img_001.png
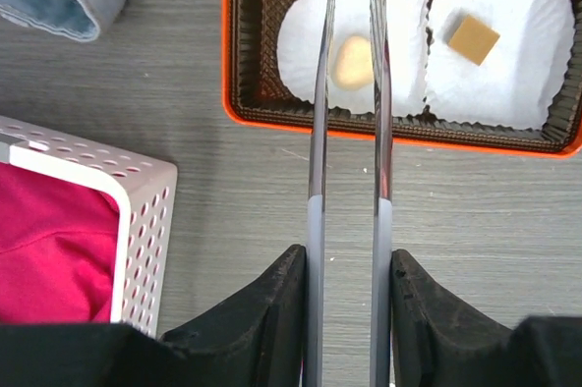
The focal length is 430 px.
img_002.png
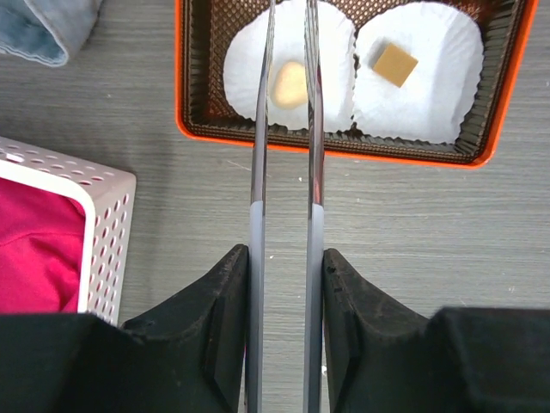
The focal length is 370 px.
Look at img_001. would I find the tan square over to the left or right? right
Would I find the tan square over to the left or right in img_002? right
